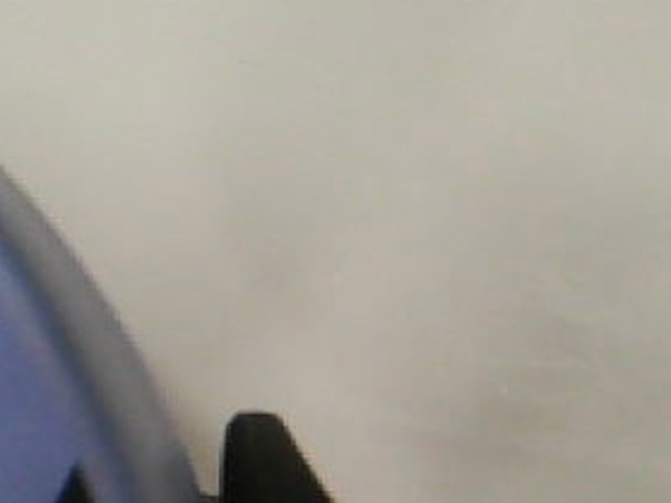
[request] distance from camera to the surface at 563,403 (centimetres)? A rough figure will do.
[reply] That's 35 cm.
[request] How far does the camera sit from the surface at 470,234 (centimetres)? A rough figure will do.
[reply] Depth: 32 cm.
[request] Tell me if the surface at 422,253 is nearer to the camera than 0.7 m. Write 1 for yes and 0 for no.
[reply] 1
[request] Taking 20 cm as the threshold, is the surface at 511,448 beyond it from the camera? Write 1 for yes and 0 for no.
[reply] 1
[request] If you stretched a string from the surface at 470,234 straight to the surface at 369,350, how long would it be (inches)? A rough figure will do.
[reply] Somewhere around 2 in.
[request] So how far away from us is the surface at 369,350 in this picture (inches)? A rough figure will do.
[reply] I'd estimate 14 in.
